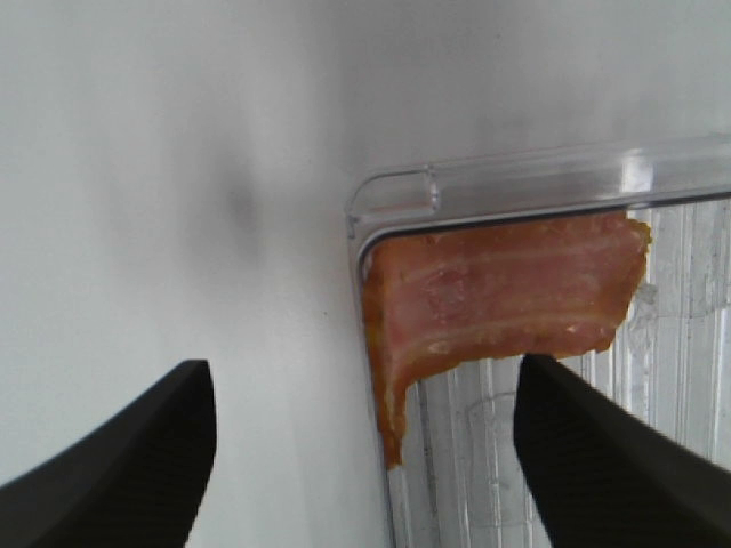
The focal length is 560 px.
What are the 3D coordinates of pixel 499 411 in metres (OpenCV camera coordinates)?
(0.046, 0.055, 0.193)

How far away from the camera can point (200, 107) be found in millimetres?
162

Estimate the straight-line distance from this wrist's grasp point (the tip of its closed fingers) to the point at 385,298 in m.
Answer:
0.048

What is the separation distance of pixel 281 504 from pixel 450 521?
6.0 cm

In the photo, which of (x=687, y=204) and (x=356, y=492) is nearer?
(x=687, y=204)

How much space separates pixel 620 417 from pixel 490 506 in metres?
0.128

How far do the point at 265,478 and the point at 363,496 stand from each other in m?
0.035

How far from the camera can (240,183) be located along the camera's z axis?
16.8 centimetres

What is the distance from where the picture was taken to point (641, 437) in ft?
0.279

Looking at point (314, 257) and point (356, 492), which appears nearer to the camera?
point (314, 257)

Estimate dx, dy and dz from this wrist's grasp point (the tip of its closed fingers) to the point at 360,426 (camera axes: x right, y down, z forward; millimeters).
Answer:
(-1, 28, 71)

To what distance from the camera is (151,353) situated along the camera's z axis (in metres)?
0.181

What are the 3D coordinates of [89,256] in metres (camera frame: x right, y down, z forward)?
(-0.083, 0.002, 0.171)

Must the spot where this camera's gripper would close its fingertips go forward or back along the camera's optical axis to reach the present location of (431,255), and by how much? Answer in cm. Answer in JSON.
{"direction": "forward", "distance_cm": 5.2}

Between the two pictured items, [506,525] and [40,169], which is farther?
[506,525]

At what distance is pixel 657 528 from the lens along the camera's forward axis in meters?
0.069

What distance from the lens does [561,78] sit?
0.544ft

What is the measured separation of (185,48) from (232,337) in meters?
0.087

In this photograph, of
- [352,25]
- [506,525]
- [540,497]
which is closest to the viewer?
[540,497]

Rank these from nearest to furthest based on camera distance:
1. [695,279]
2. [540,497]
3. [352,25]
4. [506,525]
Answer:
[540,497], [352,25], [695,279], [506,525]

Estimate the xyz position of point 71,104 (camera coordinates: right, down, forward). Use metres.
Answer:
(-0.082, -0.041, 0.160)

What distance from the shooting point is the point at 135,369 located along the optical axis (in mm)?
182

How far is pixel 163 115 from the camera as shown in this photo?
162 millimetres

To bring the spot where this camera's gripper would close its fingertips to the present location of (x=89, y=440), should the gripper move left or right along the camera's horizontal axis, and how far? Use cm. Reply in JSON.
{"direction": "left", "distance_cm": 4.1}

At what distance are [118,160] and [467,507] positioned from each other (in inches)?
6.45

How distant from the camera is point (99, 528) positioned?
7.1 centimetres

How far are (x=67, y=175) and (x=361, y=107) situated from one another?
0.087 metres
